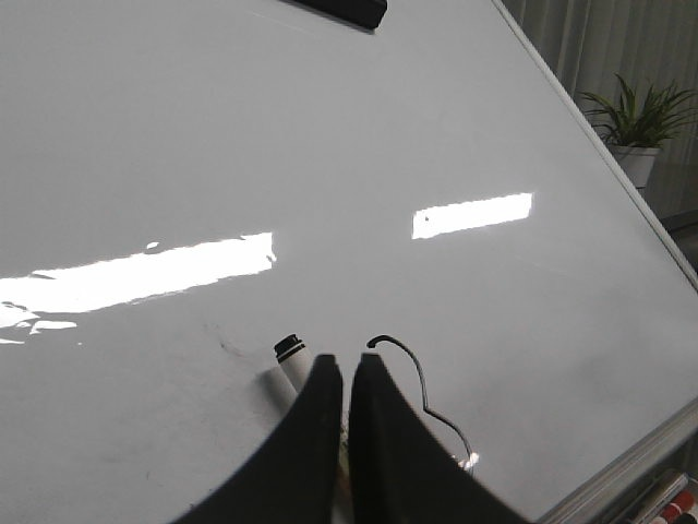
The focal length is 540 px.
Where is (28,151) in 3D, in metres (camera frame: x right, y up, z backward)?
(-0.162, 0.045, -0.275)

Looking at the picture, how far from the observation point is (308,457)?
74 millimetres

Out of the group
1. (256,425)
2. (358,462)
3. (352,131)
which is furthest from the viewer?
(352,131)

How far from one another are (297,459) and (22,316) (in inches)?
8.54

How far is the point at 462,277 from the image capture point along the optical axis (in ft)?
1.35

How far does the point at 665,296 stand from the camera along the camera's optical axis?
0.55 meters

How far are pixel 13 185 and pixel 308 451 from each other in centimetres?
25.1

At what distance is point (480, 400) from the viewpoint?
35.5 centimetres

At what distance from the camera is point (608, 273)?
0.52 m

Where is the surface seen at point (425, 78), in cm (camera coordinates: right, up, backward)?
(7.6, 16.1, -53.6)

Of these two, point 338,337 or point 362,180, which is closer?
point 338,337

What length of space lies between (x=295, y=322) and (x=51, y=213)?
13.7 centimetres

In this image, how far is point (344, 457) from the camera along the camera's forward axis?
0.10 meters

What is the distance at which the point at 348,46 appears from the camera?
49.8 centimetres

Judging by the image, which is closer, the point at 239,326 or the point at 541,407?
the point at 239,326

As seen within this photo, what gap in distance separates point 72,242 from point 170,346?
70 mm

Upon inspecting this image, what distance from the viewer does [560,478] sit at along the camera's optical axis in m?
0.35
